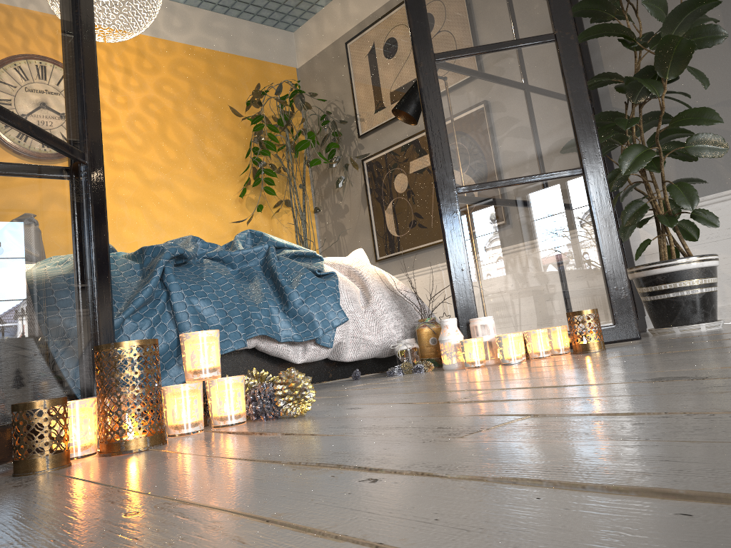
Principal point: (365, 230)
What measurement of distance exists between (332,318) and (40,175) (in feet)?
4.14

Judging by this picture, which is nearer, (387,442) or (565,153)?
(387,442)

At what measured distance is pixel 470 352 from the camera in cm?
210

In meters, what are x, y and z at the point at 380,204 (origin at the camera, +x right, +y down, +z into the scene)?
(0.12, -0.20, 4.74)

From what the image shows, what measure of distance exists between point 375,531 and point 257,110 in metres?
5.06

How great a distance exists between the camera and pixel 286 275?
2.48m

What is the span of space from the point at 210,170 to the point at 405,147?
151 centimetres

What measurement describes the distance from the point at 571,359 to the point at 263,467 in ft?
4.40

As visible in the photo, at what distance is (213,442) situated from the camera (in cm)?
108

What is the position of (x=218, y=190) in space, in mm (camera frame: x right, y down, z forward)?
(-1132, -307, 4852)

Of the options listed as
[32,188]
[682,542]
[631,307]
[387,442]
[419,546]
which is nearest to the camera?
[682,542]

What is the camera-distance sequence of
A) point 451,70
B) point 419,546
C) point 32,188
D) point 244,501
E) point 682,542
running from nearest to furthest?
point 682,542
point 419,546
point 244,501
point 32,188
point 451,70

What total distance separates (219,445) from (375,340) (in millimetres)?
1482

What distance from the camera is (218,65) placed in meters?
5.12

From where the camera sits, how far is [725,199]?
2931 millimetres

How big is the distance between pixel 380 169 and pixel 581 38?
2.30 metres

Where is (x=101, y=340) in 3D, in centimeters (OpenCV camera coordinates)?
(-61, 25, 146)

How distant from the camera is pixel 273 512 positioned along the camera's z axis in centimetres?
52

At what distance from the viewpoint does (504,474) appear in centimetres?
53

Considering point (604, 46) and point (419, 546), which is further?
point (604, 46)

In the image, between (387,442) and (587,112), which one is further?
(587,112)

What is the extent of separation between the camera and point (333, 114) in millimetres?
5241

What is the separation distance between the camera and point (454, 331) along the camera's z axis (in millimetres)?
2231
